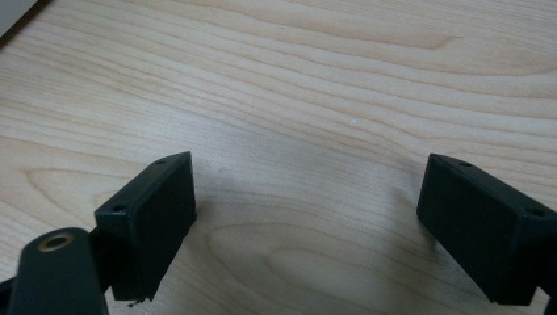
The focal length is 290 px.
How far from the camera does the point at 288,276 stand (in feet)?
0.300

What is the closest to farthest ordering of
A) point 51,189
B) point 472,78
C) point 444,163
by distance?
point 444,163, point 51,189, point 472,78

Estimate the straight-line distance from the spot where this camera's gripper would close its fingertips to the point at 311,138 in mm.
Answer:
15

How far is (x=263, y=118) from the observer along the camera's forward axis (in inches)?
4.72

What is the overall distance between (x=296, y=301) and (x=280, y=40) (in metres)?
0.116

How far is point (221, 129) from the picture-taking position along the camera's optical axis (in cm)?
11.8

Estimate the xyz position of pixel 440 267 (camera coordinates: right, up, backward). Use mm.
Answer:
(53, -36, -92)

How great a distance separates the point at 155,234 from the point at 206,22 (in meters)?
0.121

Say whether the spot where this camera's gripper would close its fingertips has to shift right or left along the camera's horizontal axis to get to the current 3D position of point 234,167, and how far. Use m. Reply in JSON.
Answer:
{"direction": "left", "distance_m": 0.025}

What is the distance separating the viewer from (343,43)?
140 millimetres

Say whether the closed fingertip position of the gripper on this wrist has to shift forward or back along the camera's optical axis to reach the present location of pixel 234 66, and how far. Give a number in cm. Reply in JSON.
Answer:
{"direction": "forward", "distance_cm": 2.2}

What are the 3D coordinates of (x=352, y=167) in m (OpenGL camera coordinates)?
(0.028, -0.004, -0.109)

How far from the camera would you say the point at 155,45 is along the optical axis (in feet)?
0.464

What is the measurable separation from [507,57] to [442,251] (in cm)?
10.5

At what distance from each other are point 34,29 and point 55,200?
0.103m

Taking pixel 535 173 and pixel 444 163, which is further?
pixel 535 173

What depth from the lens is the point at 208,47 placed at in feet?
0.459

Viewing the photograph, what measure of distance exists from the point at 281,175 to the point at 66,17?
0.484 feet

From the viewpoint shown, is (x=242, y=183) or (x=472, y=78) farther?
(x=472, y=78)

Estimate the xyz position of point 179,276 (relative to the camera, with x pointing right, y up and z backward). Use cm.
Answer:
(-3.2, -3.9, -9.2)

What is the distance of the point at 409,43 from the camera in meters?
0.140

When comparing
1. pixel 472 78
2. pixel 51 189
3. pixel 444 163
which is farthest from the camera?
pixel 472 78

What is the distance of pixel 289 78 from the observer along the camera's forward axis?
13.0 cm

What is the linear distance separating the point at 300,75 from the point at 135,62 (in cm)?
7.9

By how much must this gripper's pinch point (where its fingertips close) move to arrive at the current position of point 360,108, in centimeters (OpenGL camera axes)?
(2.6, 2.7, -1.0)

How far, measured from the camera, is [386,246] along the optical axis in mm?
95

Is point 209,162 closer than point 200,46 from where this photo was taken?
Yes
